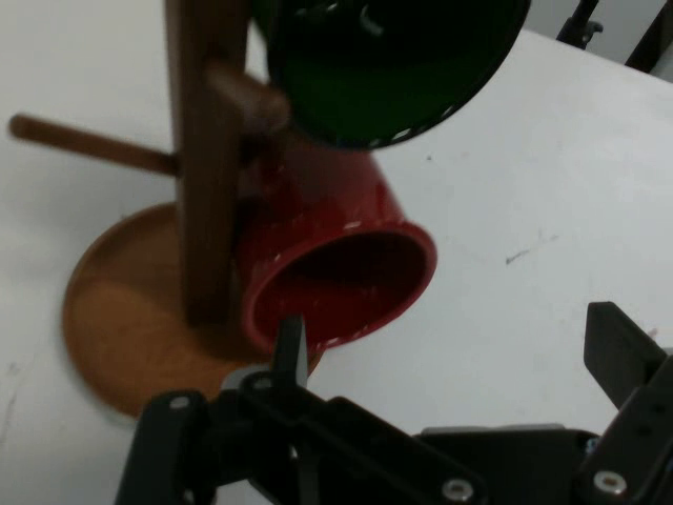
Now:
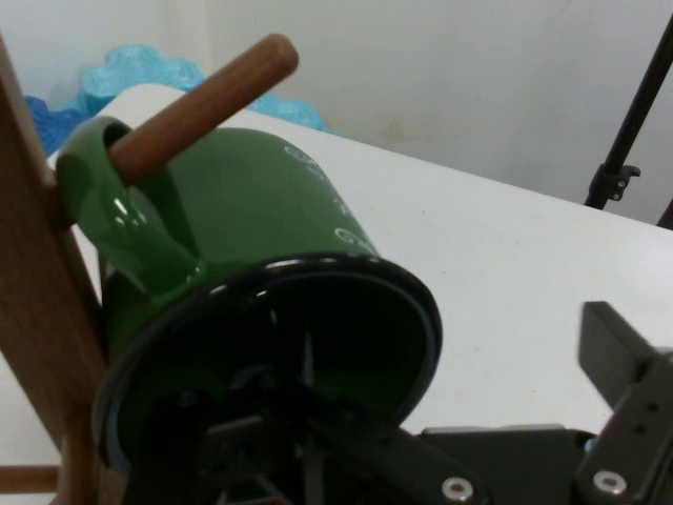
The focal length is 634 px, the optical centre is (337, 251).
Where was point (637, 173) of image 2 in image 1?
[600, 28]
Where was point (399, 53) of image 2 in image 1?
out of view
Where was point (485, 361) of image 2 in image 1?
[471, 166]
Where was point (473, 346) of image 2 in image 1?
[461, 154]
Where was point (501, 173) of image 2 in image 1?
hidden
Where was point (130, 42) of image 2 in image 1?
out of view
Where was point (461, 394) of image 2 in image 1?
[450, 190]
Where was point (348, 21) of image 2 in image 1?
out of view
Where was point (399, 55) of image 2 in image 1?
out of view
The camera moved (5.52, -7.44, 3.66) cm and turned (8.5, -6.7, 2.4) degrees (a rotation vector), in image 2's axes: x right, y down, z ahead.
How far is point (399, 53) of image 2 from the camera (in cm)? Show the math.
Same point in image 1: out of view, so can't triangulate
Depth by eye: about 95.9 cm
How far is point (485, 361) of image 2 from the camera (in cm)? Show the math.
Same point in image 1: (471, 166)
Lens distortion: small
With the camera's turn undone = (471, 166) rotated by (-8.5, 6.7, -2.4) degrees = (547, 252)
Parallax in y = 252 - 361 = -109 px
Pixels from centre = 252 - 251 = 1 px
Depth = (focal length * move down - pixels from centre * move ahead) / parallax = (634 * (-7.44) - 1 * 3.66) / (-109) = (-4716.96 - 3.66) / (-109) = -4720.62 / (-109) = 43.3 cm
